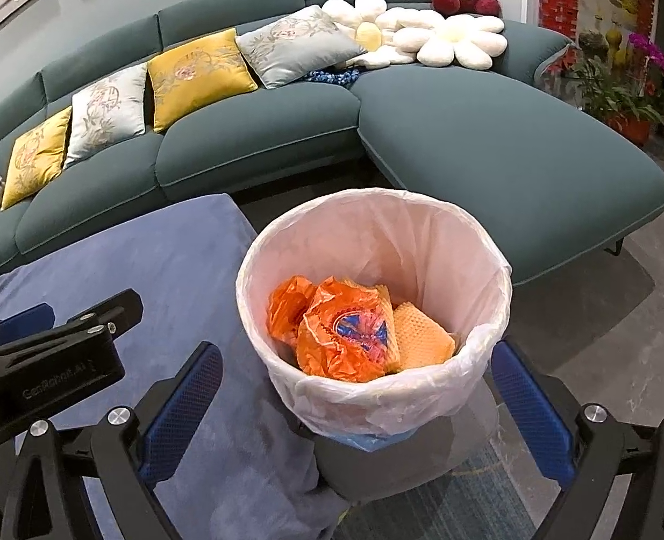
Which is the more faraway one, point (x=597, y=368) or point (x=138, y=16)? Answer: point (x=138, y=16)
Depth of point (x=234, y=55) from the viewer? (Unit: cm) A rough figure will do. Answer: 111
From where the camera stands, is point (x=133, y=213) or point (x=83, y=354) closer? Answer: point (x=83, y=354)
Say whether point (x=151, y=8) is located less than 200 cm from the camera that shot this. Answer: Yes
What's the depth of point (x=250, y=498) in this frame? (Unit: cm) A rough figure will do. Answer: 24
